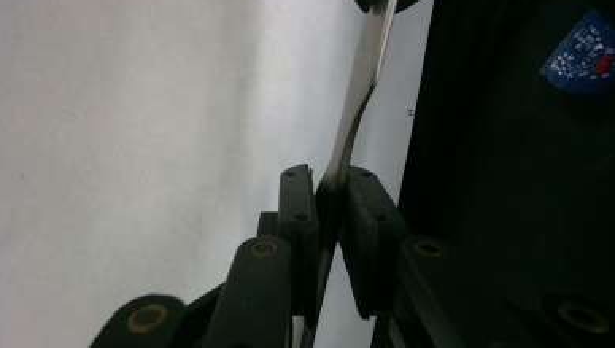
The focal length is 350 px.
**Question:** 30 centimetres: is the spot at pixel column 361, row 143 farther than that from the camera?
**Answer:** No

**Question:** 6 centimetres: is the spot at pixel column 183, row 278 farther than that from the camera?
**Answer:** Yes

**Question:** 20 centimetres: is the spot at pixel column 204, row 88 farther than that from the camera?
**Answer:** No

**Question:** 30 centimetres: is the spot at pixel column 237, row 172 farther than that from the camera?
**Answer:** No

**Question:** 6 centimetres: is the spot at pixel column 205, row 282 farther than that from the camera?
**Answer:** Yes

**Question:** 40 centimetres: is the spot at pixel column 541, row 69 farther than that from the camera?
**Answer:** No

